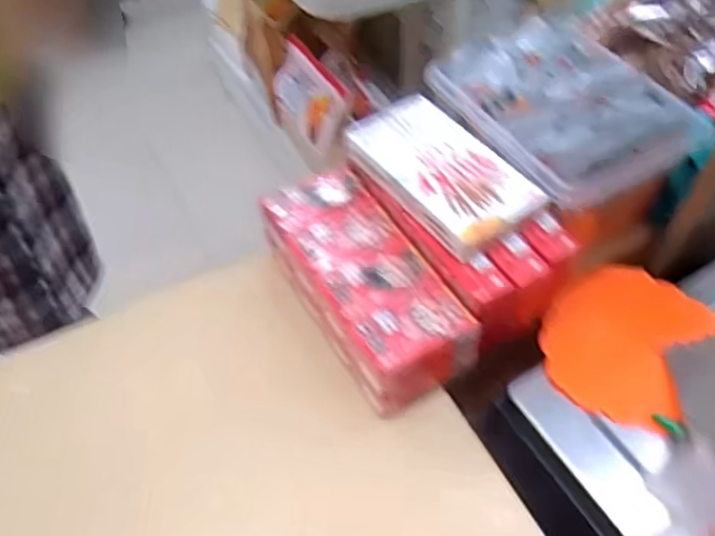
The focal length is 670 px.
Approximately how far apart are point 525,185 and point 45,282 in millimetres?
734

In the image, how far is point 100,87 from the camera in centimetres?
183.8

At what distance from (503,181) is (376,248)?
0.372ft

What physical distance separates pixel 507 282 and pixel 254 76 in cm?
152.2

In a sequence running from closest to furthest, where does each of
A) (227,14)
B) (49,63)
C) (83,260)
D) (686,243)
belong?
(686,243)
(83,260)
(49,63)
(227,14)

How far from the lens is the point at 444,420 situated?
511 mm

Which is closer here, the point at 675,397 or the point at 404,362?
the point at 404,362

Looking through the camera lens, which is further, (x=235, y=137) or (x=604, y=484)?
(x=235, y=137)

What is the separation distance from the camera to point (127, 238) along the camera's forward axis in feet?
6.274

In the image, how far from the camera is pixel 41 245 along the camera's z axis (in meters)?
0.950

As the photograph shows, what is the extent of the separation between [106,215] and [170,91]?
0.416 metres

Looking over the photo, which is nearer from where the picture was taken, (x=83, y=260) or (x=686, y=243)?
(x=686, y=243)

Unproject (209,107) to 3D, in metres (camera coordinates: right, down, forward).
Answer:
(-0.452, -0.490, 2.061)

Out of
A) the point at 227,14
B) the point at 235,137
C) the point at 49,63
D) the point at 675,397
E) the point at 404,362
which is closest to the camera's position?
the point at 404,362

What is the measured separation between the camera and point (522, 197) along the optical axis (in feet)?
1.686

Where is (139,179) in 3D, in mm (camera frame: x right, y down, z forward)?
(-625, -255, 1930)

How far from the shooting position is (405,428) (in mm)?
512

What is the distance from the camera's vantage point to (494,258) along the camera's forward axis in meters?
0.508

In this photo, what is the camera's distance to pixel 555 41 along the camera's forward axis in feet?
2.002

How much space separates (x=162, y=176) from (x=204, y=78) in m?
0.330

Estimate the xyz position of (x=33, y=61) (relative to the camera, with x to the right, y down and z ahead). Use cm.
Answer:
(-79.6, -50.9, 165.7)

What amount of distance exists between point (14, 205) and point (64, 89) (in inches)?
39.24

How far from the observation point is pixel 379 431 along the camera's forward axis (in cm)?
51.3
